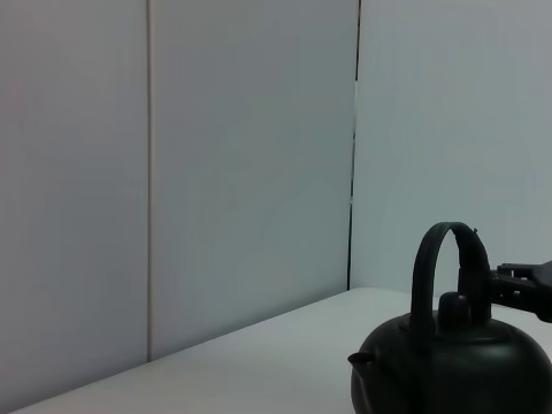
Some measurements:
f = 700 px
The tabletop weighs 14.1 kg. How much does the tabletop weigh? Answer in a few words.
14.1 kg

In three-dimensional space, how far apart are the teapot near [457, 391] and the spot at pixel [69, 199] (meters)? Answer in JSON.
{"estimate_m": 0.333}

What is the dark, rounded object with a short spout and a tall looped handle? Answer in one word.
Teapot

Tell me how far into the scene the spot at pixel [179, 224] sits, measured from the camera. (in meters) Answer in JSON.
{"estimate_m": 0.676}

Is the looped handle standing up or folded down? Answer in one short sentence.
The looped handle is standing up.

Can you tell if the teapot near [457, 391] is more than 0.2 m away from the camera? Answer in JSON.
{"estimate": true}

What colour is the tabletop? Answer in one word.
White

